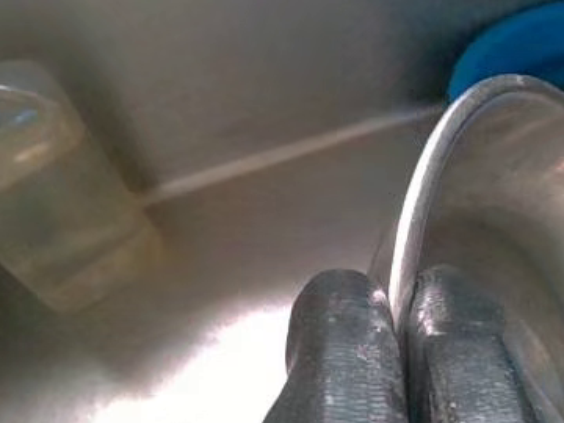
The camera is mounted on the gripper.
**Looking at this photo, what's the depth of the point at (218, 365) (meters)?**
Its depth is about 0.330 meters.

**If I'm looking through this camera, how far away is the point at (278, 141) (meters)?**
Roughly 0.402 meters.

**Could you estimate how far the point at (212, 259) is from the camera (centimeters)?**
Roughly 37.6 centimeters.

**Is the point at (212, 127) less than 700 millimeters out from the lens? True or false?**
true

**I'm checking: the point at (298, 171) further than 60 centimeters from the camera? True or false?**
false

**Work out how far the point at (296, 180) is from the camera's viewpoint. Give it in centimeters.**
39.9 centimeters.

